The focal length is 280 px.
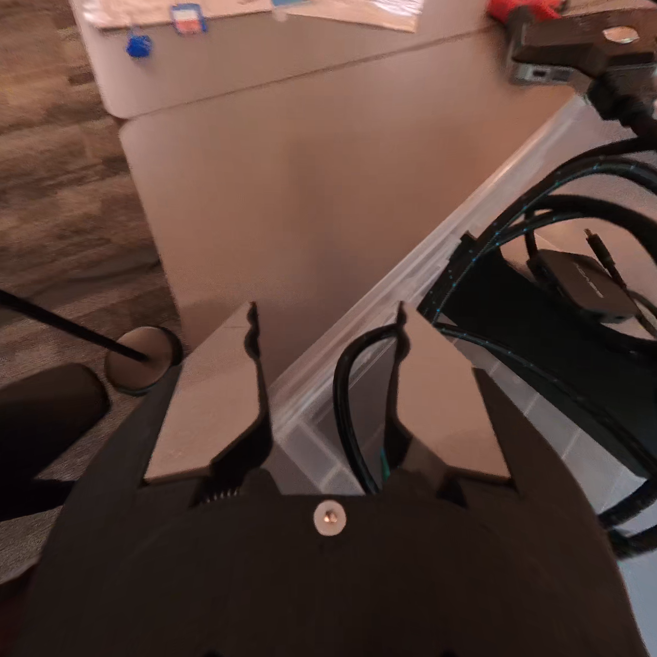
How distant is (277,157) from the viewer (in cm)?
27.3

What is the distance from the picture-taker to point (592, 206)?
0.135 m

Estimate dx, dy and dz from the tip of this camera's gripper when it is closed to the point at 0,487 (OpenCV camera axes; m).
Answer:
(-0.268, 0.144, 0.073)

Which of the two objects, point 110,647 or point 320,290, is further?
point 320,290

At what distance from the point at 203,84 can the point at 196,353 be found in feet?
1.186

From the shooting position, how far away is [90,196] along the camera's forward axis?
116.4 centimetres

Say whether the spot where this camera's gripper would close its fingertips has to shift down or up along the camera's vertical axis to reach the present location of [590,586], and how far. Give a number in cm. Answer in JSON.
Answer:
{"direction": "down", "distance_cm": 5.6}

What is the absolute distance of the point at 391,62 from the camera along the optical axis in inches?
13.06

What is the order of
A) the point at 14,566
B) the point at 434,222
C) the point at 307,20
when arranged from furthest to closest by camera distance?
1. the point at 14,566
2. the point at 307,20
3. the point at 434,222

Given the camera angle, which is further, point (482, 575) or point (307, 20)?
point (307, 20)

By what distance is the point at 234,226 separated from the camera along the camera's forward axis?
245mm

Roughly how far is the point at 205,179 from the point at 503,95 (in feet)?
1.148

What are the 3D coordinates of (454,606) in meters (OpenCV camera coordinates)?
(0.018, 0.041, 0.040)

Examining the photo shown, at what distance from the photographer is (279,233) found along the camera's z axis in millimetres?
244

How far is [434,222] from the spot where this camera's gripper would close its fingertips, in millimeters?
165

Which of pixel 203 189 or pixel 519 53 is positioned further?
pixel 203 189

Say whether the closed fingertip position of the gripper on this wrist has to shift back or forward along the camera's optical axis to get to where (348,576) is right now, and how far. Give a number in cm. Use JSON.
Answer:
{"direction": "back", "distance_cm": 11.0}

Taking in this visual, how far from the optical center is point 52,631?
0.133 feet

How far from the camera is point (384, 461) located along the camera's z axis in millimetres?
171

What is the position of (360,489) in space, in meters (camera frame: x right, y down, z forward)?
(0.021, 0.106, 0.181)

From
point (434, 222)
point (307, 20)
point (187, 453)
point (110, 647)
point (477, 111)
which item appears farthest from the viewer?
point (307, 20)

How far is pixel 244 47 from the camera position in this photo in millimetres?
330

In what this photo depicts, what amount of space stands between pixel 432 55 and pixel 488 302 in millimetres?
361

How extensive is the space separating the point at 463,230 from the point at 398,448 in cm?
23.8

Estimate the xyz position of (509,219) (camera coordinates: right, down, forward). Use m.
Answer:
(0.089, -0.054, 0.135)

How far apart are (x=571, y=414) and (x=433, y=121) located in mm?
310

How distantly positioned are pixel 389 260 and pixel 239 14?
0.395 meters
